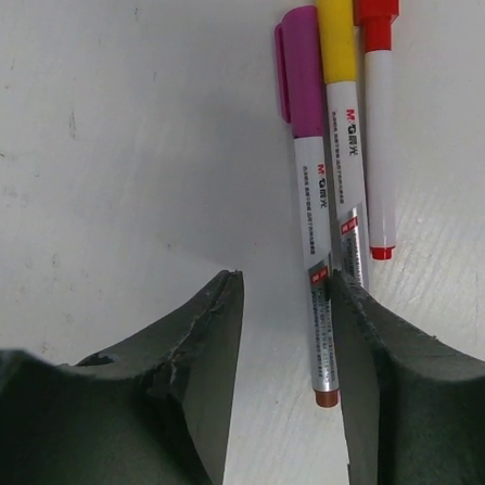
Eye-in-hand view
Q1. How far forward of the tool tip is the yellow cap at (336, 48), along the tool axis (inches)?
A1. 2.0

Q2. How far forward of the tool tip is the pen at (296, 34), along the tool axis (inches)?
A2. 2.1

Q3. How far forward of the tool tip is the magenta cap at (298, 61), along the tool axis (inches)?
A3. 1.9

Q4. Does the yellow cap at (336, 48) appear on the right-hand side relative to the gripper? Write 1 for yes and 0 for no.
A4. 1

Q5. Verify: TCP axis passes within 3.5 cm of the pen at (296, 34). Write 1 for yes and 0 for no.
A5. 0

